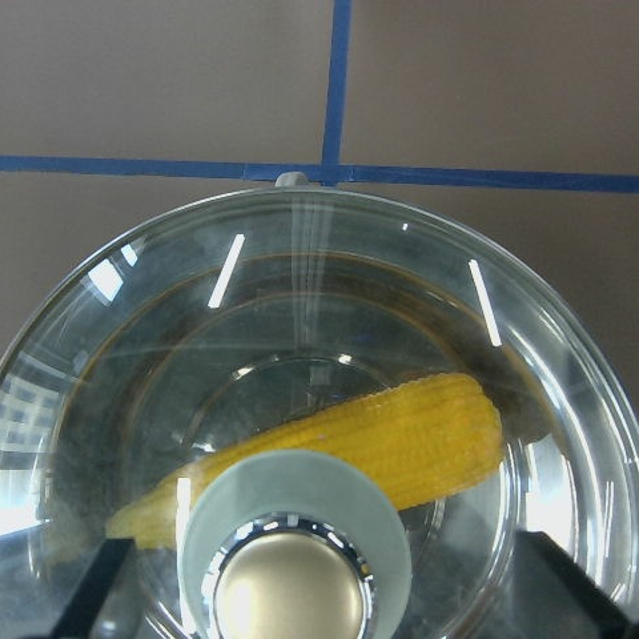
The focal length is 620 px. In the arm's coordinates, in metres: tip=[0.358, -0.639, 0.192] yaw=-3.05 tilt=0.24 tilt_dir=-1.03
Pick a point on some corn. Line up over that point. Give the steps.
Corn: pixel (424, 438)
Going straight down, the gripper lands at: (321, 546)
Offset right in the image ≈ 0.039 m
Offset up in the image ≈ 0.021 m
Image right, in the arm's axes = (cos(yaw), sin(yaw)) = (cos(-3.05), sin(-3.05)) = (-0.996, -0.091)
Image up, in the arm's axes = (-sin(yaw), cos(yaw)) = (0.091, -0.996)
Move = offset right × image right + offset up × image up = 0.039 × (-0.996, -0.091) + 0.021 × (0.091, -0.996) = (-0.037, -0.024) m
New position = tip + move = (0.358, -0.639) + (-0.037, -0.024) = (0.321, -0.663) m
Length of the move = √((-0.037)² + (-0.024)²) = 0.044 m
Already lined up (within 0.02 m)? 0.044 ≥ 0.02, so no
